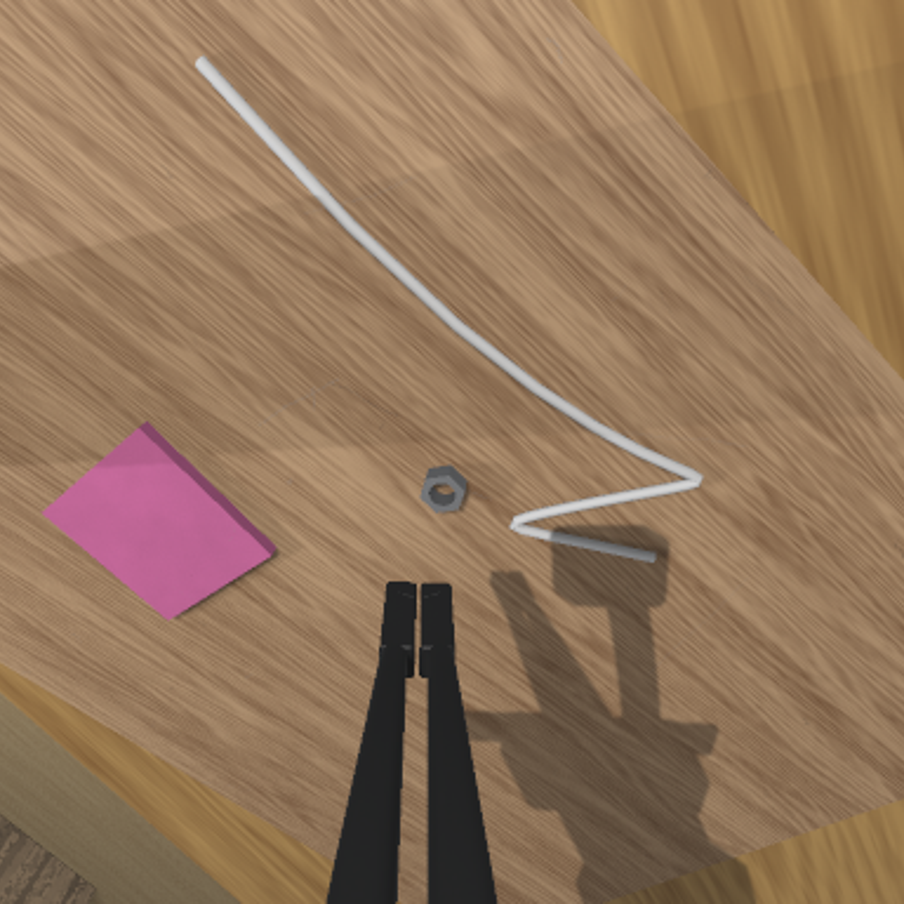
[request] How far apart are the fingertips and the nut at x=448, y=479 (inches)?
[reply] 4.4 in.
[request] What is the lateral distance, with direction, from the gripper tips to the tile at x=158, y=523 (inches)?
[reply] Left 4.6 in.
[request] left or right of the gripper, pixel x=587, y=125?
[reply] Right.
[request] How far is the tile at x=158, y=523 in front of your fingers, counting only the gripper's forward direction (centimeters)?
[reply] 13.5 cm.
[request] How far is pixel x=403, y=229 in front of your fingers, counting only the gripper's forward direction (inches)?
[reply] 4.3 in.
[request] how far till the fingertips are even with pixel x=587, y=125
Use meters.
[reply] 0.096 m.
